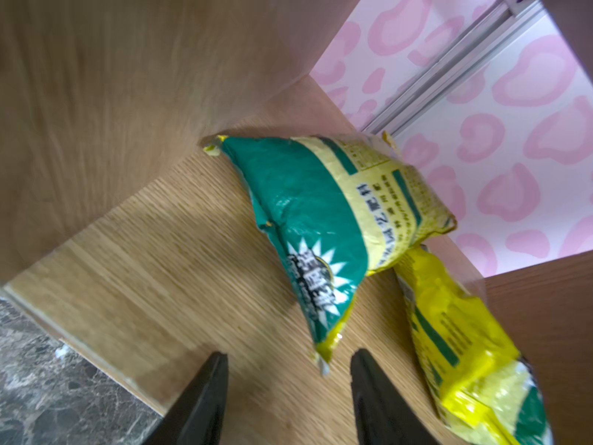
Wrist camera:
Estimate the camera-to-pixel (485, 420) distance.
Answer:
14.0 cm
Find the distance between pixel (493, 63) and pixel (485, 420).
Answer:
37.1 cm
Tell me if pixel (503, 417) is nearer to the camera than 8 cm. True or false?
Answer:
false
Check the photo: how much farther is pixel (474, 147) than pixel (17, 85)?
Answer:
30.9 cm
